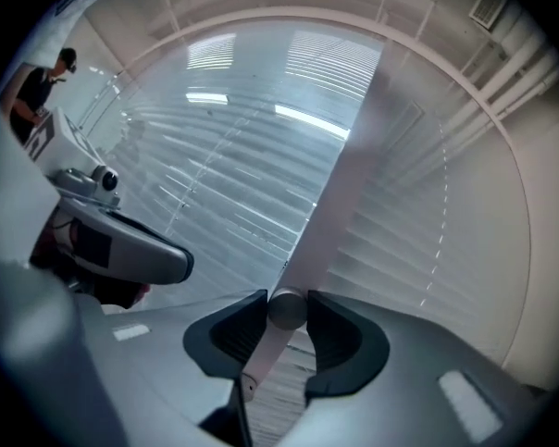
**Question:** Which one's nearer, pixel 230,207 or the point at 314,238?
**Answer:** the point at 314,238

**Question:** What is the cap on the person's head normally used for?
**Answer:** It is worn to cover the head and shade the eyes.

**Question:** which one is more distant pixel 185,179 or pixel 291,314
**Answer:** pixel 185,179

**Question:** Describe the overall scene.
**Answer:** A wide-angle view looks past a gripper with black fingers toward pale horizontal slats and a broad diagonal bar. Part of a robot and a person in a dark cap are on the left. Bright light strips and pale pipes show near the top.

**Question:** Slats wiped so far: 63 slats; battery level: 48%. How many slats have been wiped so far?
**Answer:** 63 slats

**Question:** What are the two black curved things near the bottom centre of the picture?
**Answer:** Gripper fingers

